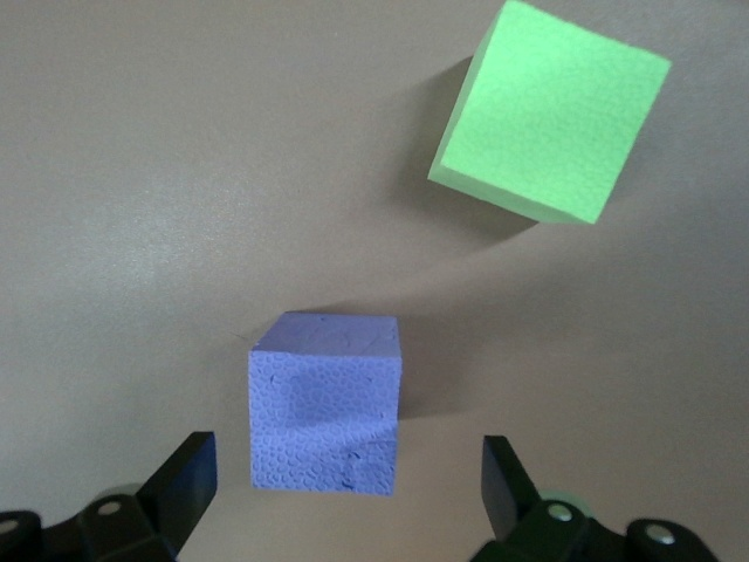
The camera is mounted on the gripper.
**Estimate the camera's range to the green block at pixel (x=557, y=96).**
0.154m

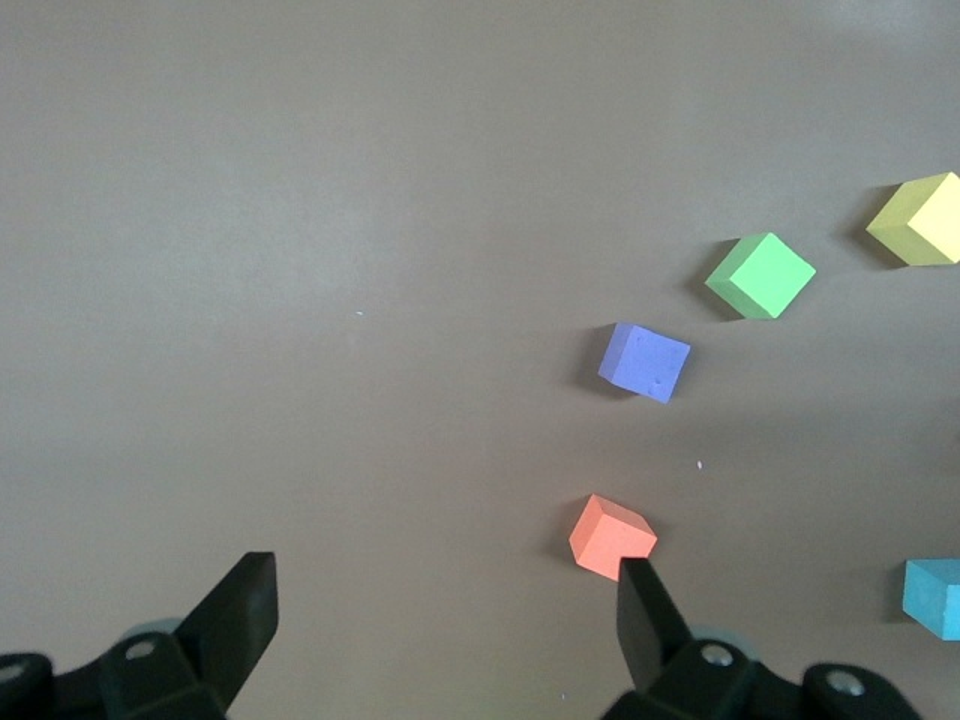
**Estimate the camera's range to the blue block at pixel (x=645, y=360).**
0.557m

